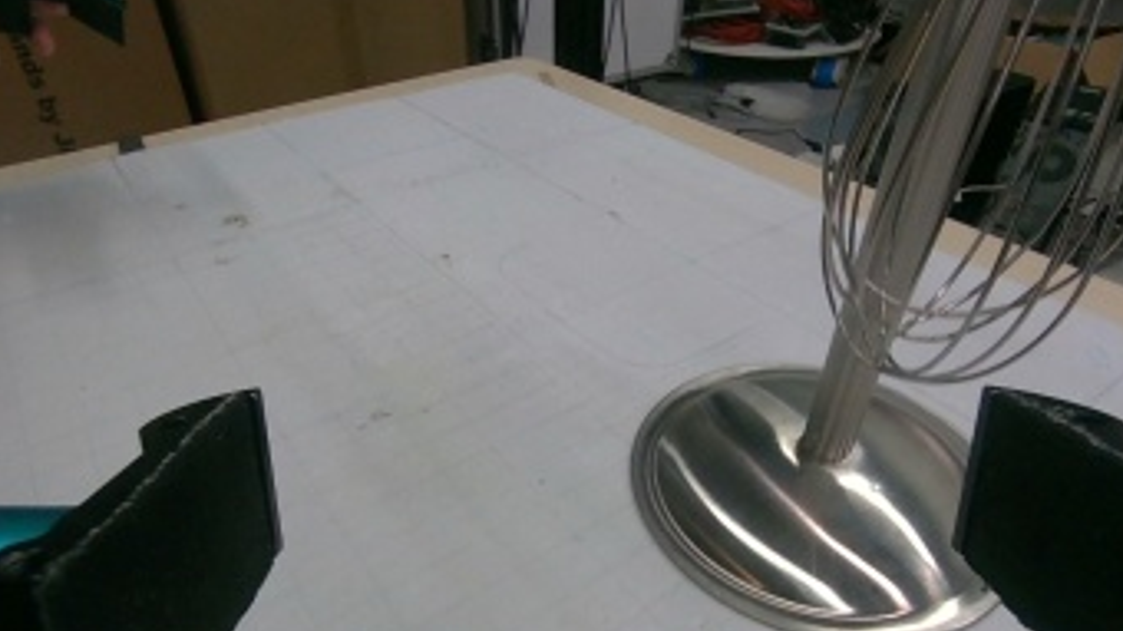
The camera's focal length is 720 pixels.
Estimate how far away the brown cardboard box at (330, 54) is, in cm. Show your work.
Actual size ~ 76.1 cm
Endpoints: (180, 54), (464, 54)
Size in the image = 464 - 180 = 284 px
Distance from the camera = focal length * actual size / size in the image = 720 * 76.1 / 284 = 192.9 cm
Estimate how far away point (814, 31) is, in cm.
267.2
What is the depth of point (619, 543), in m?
0.265
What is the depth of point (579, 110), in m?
0.641
